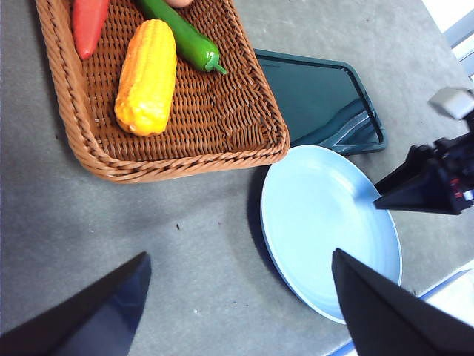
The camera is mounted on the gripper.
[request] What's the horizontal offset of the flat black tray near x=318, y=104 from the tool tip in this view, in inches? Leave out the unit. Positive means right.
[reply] +4.3
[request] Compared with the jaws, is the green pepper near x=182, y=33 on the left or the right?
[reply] left
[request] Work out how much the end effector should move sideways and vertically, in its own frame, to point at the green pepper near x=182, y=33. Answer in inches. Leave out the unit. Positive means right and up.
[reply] -2.5, +3.5
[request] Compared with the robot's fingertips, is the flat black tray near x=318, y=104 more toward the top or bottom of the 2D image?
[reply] Top
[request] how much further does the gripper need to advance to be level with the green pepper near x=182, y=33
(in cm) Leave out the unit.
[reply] 27.9
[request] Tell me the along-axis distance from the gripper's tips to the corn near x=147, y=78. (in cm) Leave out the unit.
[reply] 18.4
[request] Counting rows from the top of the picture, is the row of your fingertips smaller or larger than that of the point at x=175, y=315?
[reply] Smaller
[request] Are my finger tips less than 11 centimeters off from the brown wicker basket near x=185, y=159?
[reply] No
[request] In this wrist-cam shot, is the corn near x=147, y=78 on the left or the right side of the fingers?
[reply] left
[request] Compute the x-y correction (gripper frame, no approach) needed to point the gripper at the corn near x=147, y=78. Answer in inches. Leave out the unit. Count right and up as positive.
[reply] -3.1, +2.0
